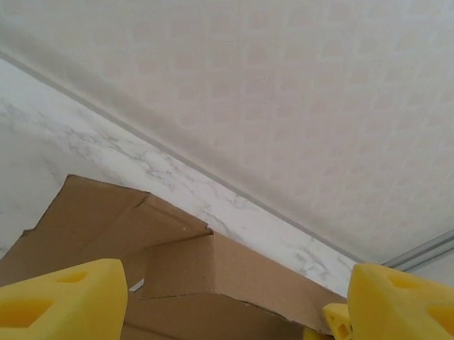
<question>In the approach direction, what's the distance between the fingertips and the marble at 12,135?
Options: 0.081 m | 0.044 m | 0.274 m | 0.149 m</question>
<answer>0.274 m</answer>
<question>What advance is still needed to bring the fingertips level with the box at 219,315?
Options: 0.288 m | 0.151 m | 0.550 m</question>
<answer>0.151 m</answer>
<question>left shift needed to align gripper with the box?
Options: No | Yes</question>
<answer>Yes</answer>
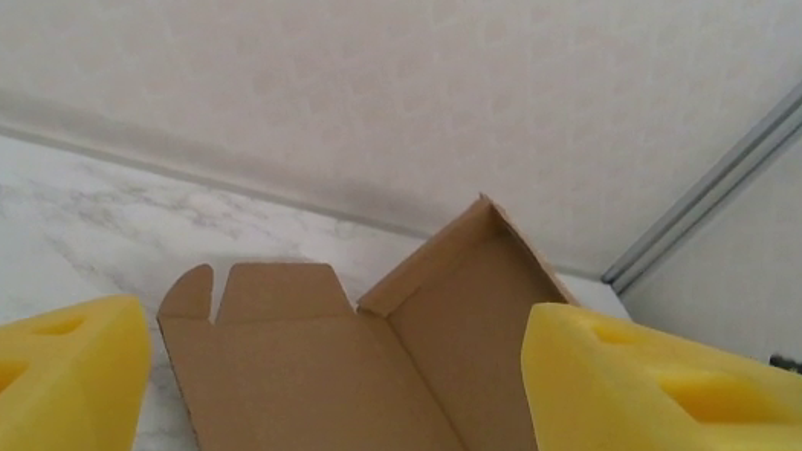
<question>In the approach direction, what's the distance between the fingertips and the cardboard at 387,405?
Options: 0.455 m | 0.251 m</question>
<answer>0.251 m</answer>
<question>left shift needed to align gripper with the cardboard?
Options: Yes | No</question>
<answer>No</answer>
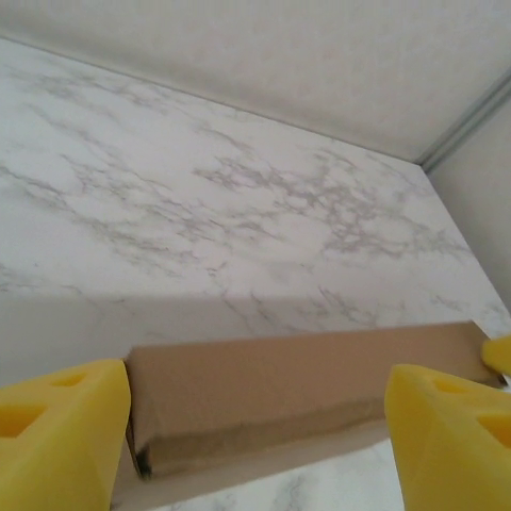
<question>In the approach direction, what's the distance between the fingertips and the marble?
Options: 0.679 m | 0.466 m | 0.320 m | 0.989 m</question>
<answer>0.320 m</answer>
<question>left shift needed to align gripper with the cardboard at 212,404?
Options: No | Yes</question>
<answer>Yes</answer>
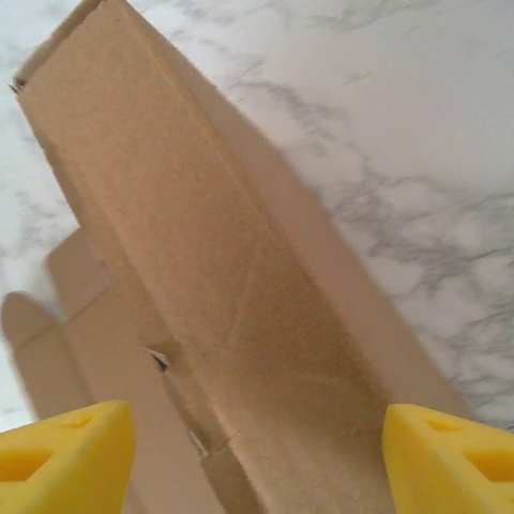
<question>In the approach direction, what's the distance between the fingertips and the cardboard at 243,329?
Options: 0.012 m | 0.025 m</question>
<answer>0.025 m</answer>
